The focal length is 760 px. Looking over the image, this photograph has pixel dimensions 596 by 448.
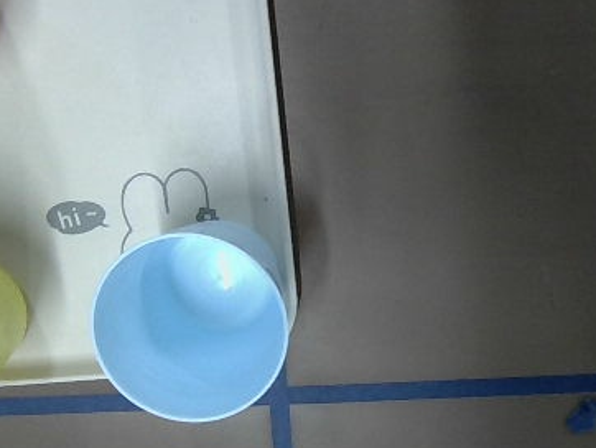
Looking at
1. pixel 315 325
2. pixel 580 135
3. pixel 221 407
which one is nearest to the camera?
pixel 221 407

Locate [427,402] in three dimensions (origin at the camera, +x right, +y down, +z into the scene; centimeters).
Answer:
(6.7, 9.2, 38.7)

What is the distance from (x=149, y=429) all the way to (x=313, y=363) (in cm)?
9.4

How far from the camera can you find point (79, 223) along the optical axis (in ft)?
1.242

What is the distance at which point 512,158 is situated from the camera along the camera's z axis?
1.185ft

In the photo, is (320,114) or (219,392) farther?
(320,114)

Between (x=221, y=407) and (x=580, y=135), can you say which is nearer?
(x=221, y=407)

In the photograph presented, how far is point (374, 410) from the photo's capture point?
1.279ft

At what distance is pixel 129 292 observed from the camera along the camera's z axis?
0.328 meters

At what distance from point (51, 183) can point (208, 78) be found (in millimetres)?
92

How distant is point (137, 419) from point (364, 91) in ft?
0.669

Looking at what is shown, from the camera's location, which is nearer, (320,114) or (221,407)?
(221,407)

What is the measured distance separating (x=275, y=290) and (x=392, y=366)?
0.118 meters

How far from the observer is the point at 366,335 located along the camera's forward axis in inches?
15.07

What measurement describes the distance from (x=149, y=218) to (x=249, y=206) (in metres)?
0.050

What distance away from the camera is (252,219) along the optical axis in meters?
0.374

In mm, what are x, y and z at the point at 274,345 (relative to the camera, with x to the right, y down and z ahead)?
(-10, 50, 316)

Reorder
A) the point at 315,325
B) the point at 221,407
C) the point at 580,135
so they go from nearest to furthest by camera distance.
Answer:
the point at 221,407
the point at 580,135
the point at 315,325

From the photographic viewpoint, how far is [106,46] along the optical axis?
14.23 inches

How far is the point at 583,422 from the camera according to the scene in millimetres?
383

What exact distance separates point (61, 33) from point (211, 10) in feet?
0.230

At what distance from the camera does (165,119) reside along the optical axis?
366 millimetres

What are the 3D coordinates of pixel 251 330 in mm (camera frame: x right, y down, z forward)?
(-22, 51, 362)
